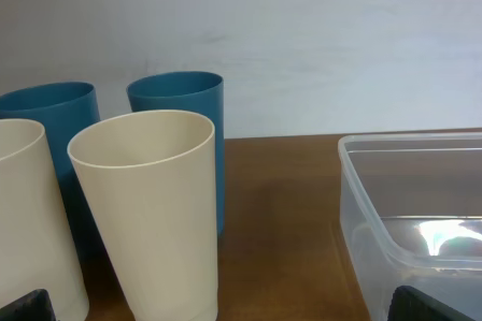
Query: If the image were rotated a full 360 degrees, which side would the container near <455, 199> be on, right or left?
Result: Right.
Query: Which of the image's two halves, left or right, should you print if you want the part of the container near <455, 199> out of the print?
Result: Left.
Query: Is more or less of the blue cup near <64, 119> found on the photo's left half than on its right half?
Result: More.
